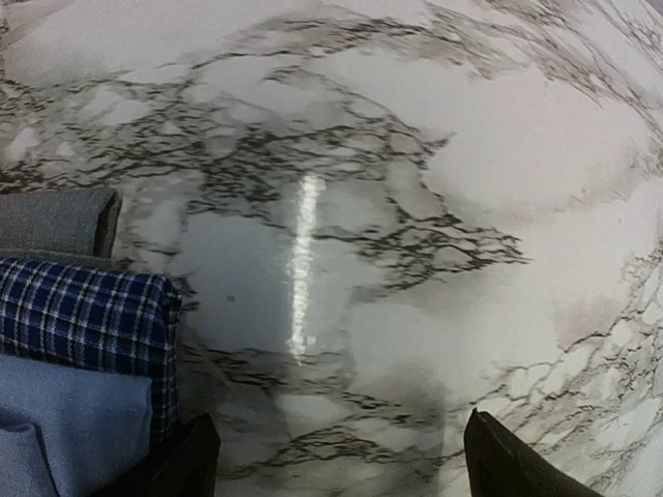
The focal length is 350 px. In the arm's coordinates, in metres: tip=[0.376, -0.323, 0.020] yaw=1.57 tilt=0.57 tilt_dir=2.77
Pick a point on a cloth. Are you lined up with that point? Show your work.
Cloth: pixel (95, 320)
Going straight down, the gripper lands at: (333, 423)
Error right in the picture ≈ -0.058 m
Error up in the picture ≈ 0.037 m
Picture right, in the arm's axes = (cos(yaw), sin(yaw)) = (cos(1.57), sin(1.57)) = (0.001, 1.000)
Picture up, in the arm's axes = (-sin(yaw), cos(yaw)) = (-1.000, 0.001)
Move = error right × picture right + error up × picture up = -0.058 × (0.001, 1.000) + 0.037 × (-1.000, 0.001) = (-0.037, -0.058) m
Target = tip + move = (0.376, -0.323) + (-0.037, -0.058) = (0.339, -0.381) m
Distance to move = √((-0.037)² + (-0.058)²) = 0.069 m
Lined up (within 0.02 m)? 0.069 ≥ 0.02, so no
